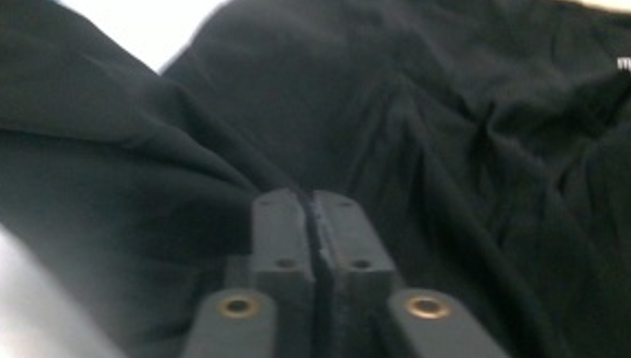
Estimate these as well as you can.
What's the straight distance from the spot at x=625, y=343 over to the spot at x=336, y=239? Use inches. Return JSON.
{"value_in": 4.8}
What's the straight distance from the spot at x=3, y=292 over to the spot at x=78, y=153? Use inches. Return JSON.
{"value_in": 2.9}
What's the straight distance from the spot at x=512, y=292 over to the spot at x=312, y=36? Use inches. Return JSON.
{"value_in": 6.9}
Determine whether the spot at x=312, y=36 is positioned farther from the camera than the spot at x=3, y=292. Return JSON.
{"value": true}
